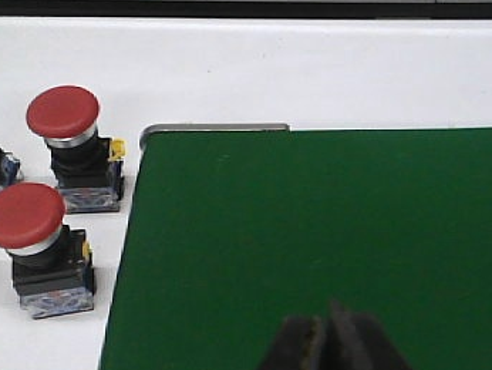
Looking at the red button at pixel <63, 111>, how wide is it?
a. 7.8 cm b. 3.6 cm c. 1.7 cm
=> b
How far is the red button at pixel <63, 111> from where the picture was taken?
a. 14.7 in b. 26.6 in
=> a
